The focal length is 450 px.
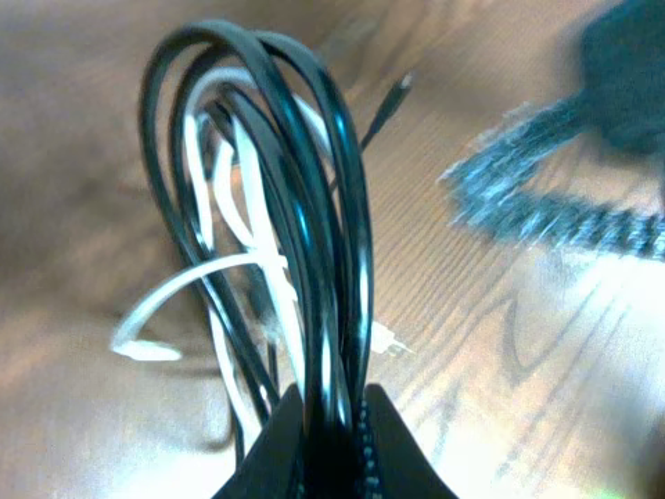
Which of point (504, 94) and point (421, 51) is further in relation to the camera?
point (504, 94)

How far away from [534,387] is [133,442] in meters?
0.263

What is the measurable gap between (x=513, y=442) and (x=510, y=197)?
242mm

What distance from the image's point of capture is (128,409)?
8.64 inches

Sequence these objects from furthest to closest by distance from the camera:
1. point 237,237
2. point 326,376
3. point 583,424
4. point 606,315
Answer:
1. point 606,315
2. point 583,424
3. point 237,237
4. point 326,376

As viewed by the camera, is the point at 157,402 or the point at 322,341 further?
the point at 157,402

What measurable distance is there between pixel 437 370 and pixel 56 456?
0.214m

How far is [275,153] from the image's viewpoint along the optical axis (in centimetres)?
8.3

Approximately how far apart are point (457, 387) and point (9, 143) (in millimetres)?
294

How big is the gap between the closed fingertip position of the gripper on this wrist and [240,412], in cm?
15.9

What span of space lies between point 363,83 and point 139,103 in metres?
0.157

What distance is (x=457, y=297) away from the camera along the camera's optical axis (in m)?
0.314

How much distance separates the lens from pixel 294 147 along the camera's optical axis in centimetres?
8.2

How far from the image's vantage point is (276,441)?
0.068 m

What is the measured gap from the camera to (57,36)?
250 millimetres

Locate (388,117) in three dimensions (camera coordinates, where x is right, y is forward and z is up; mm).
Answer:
(41, 329, 97)

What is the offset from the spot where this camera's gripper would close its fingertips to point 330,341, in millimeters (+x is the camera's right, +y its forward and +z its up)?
(-1, -17, 18)

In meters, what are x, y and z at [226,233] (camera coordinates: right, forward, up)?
(-0.061, 0.260, 0.009)

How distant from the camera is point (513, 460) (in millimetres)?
300

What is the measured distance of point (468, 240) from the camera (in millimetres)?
331

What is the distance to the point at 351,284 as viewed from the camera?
8.3 centimetres

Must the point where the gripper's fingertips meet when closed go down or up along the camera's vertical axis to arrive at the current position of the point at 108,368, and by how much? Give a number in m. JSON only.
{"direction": "down", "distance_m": 0.024}

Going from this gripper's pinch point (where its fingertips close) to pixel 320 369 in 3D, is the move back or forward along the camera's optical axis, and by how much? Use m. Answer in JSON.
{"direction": "back", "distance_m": 0.017}

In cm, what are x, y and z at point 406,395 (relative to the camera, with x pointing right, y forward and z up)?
(4.6, 28.0, -9.1)

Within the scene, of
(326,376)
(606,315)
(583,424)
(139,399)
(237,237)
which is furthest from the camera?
(606,315)

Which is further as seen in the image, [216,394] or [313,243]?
[216,394]

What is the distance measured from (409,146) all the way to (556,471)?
253 mm
